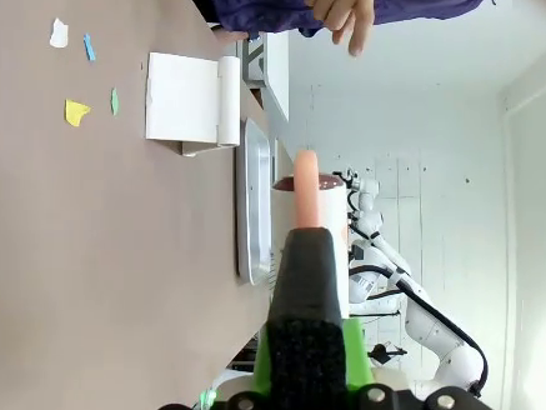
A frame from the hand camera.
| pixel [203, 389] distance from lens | 26 inches |
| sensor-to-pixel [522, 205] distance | 131 inches |
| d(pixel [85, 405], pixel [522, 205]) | 147 inches |
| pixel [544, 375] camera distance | 106 inches |
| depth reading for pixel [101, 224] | 15 inches |
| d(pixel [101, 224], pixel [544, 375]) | 132 inches |
